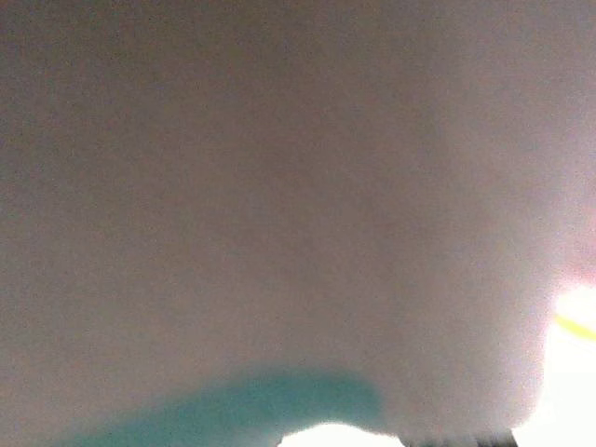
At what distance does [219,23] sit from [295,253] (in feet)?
0.104

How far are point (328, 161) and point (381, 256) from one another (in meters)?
0.017

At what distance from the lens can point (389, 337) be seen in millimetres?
61

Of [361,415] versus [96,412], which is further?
[361,415]

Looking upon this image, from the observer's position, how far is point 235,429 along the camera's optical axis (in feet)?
0.199

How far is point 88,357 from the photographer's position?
5.4cm

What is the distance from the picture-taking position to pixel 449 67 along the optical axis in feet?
0.169

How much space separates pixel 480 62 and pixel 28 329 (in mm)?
72

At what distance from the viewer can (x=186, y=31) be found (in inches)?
1.80

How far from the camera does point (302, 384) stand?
6.1 centimetres

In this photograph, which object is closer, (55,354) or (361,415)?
(55,354)

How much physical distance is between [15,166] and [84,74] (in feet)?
0.046

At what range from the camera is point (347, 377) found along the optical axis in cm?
6.2

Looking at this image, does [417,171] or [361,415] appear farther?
[361,415]

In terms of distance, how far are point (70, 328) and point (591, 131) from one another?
8.3 centimetres

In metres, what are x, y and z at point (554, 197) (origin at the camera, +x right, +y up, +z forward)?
(0.041, 0.003, 0.060)

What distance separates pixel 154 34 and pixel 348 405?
0.062 meters

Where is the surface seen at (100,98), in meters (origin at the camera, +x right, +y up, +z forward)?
(-0.024, 0.015, 0.046)

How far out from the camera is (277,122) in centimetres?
5.0

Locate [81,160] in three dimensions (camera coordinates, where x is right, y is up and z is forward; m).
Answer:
(-0.027, 0.007, 0.047)

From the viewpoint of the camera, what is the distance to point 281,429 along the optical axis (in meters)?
0.062
